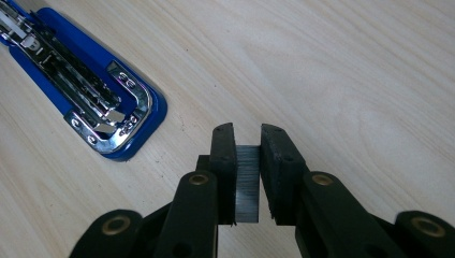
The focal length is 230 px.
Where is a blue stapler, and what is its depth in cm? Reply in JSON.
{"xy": [113, 106], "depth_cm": 14.4}
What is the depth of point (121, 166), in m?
0.163
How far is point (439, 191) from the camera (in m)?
0.132
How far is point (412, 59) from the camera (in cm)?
14.5
